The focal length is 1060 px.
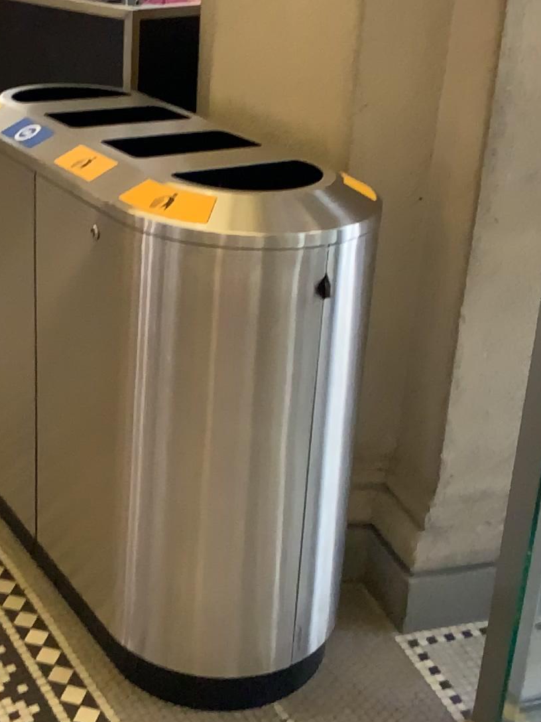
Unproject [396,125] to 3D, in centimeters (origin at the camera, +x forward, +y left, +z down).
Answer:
(219, -26, -49)

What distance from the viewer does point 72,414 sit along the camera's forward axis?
6.94 ft

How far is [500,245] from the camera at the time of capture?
2172mm

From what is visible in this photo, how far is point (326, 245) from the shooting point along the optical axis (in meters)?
1.77

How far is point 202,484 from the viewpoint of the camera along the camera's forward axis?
1901 millimetres

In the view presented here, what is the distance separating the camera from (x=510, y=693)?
6.99 feet

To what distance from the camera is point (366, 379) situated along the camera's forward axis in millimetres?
2473

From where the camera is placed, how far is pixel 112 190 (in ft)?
6.03

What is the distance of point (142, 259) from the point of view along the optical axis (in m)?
1.76

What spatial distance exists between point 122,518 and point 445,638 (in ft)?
2.63

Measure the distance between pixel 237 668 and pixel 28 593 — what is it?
1.83 feet

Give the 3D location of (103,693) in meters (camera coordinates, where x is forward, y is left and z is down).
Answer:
(2.13, 0.33, 0.65)

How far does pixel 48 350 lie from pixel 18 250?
22 cm

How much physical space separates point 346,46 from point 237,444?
0.86m

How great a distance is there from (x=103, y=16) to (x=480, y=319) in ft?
4.46

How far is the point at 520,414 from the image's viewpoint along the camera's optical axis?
215 centimetres

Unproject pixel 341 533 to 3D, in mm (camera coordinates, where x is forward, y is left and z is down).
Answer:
(2482, -160, 391)
